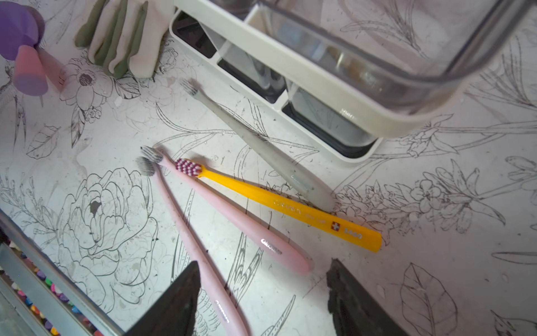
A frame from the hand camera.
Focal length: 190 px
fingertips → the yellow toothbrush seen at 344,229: 3 inches
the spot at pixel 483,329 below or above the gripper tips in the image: below
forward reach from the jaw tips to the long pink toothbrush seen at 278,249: 2 inches
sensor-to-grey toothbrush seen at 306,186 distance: 6 inches
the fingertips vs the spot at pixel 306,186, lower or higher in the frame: lower
